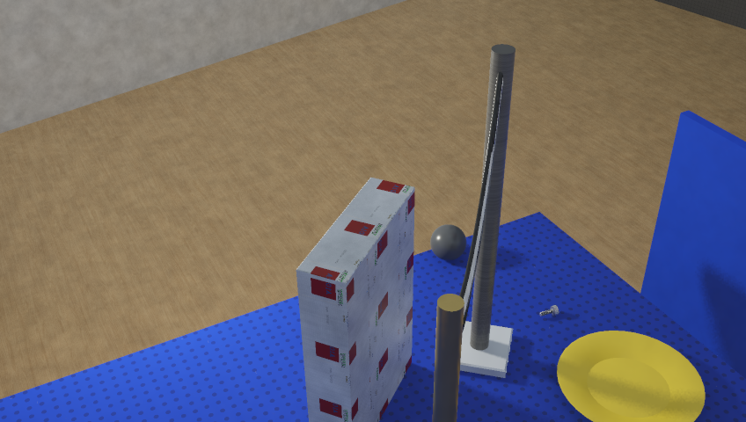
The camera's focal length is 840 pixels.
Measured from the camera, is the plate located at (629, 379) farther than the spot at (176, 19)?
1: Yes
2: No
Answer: 2
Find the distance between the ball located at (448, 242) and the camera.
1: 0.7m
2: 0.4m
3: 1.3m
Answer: 3
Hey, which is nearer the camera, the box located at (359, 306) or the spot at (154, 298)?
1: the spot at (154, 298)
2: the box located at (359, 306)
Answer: 2
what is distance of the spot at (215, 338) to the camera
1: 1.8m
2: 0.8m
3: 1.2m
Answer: 3
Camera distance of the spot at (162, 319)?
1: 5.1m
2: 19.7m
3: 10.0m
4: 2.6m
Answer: 4
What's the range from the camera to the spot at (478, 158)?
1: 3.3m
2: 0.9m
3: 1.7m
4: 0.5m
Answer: 1
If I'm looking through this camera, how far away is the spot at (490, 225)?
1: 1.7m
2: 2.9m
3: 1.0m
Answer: 3
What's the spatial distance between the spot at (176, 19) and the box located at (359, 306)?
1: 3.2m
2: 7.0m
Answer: 1
